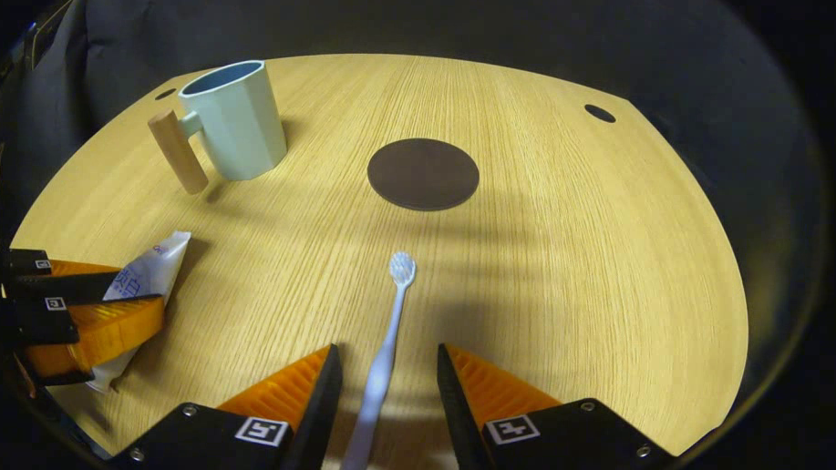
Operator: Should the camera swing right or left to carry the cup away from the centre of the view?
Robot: right
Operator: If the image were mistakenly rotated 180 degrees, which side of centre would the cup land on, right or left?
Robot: right
